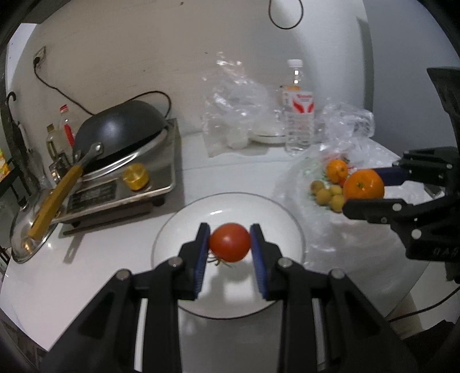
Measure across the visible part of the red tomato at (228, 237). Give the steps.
Actual size: about 2.7 cm
Edges: (227, 222), (231, 263)
Size in pixels = sqrt((231 - 227)^2 + (263 - 222)^2) = 41 px
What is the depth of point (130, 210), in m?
0.29
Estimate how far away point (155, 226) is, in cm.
26.7
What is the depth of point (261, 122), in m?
0.38
